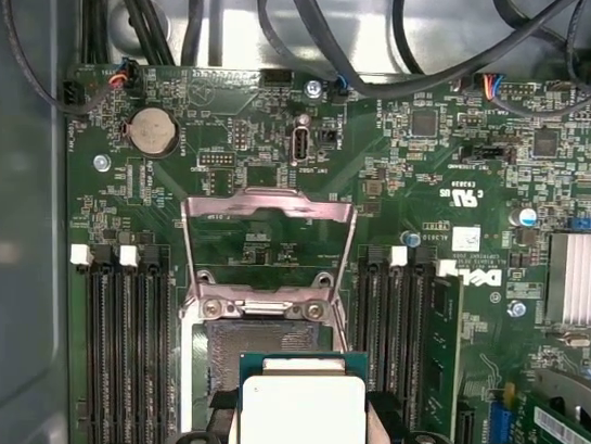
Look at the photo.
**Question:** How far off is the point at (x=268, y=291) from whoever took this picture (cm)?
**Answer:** 19.6

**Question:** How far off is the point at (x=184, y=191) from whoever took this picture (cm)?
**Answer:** 19.7

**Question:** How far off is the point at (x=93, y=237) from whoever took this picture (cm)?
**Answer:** 19.4

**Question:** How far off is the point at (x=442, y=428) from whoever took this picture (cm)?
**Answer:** 18.0

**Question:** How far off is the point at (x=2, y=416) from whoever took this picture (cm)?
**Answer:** 14.9

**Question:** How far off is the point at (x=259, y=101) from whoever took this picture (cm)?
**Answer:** 19.8

